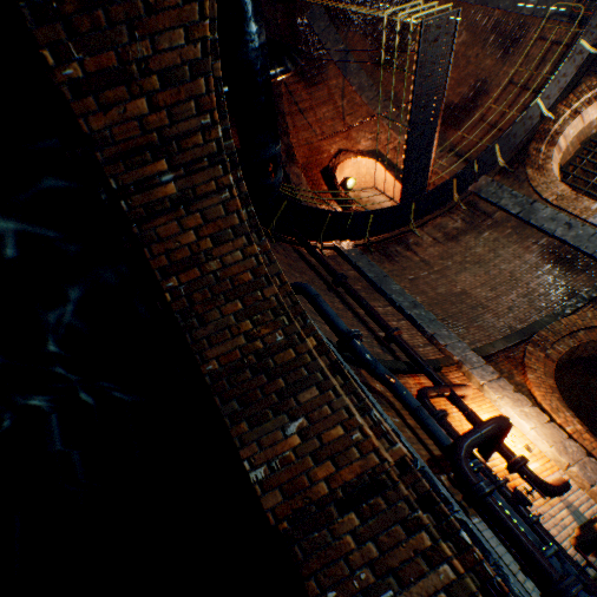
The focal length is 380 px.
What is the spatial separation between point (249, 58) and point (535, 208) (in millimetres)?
10562

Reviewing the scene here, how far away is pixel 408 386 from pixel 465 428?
1173mm

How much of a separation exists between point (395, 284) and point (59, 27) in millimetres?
9719

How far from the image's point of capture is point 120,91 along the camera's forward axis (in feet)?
5.90

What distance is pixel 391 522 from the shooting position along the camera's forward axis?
2.30 meters

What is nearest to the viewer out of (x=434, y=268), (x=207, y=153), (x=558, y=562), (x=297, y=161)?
(x=207, y=153)

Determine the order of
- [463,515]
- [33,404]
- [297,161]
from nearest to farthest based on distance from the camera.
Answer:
[463,515], [33,404], [297,161]

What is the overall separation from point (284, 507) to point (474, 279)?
10446 mm

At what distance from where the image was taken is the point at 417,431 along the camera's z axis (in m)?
5.70

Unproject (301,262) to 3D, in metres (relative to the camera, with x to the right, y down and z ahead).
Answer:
(0.05, -0.91, 9.90)

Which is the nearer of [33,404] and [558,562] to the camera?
[33,404]

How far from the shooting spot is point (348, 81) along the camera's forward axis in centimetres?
1515

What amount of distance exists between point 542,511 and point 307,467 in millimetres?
5354

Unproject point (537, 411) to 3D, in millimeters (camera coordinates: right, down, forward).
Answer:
(4710, 2256, 7737)

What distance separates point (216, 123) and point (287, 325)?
1.43 meters

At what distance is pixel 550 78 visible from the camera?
12015 millimetres

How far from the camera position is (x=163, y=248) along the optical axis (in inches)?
95.6

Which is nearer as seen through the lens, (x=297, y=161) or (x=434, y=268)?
(x=434, y=268)

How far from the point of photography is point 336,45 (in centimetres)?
1487

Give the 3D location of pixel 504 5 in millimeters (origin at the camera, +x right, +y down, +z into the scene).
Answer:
(6739, -9638, 13476)

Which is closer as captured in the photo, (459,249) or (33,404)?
(33,404)

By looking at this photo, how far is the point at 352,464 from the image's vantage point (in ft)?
8.25

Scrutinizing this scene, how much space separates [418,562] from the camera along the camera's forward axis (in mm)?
2152
